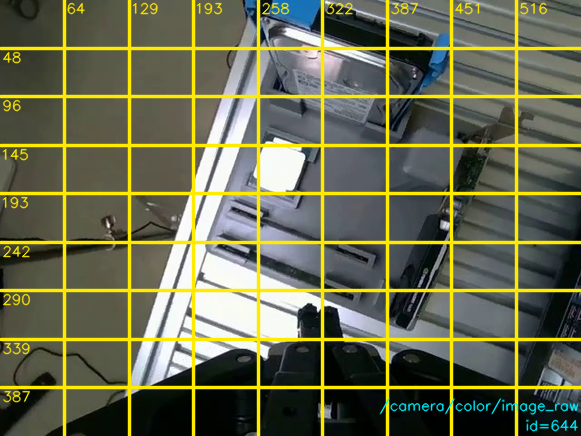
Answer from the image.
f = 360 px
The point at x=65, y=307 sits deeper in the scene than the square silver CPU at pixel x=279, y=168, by 36.4 inches.
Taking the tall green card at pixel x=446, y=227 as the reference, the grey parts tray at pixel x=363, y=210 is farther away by 2.9 inches.
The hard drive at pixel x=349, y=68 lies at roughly 8.6 inches from the camera.
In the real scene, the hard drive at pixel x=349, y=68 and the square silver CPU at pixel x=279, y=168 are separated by 5.3 inches, point to point.
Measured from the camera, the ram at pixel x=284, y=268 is 13.6 inches away.
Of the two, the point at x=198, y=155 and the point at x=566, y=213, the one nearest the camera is the point at x=566, y=213.
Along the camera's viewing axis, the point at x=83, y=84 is 48.8 inches out.
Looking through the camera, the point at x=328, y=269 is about 13.7 inches away.
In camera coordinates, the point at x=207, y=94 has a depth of 46.8 inches.
